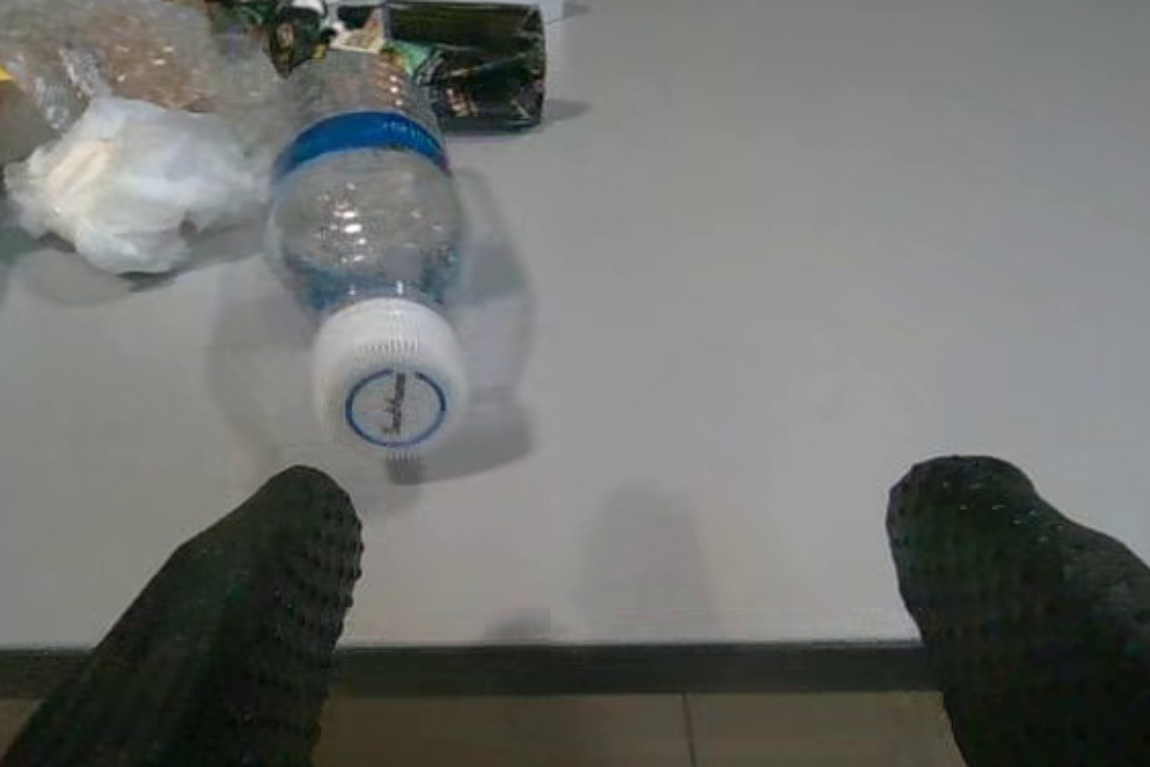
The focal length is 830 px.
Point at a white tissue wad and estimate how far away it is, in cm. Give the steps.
Pixel: (123, 181)
Edge pixels: (58, 237), (227, 121)
Size in the image = sqrt((227 - 58)**2 + (237 - 121)**2) = 205 px
Physical size ~ 6.2 cm
Distance from the camera = focal length * physical size / size in the image = 830 * 6.2 / 205 = 25.1 cm
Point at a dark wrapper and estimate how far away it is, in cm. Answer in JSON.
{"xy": [459, 46], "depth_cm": 31.4}
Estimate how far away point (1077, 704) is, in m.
0.067
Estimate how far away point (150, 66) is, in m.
0.287
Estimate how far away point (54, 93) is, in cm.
27.1
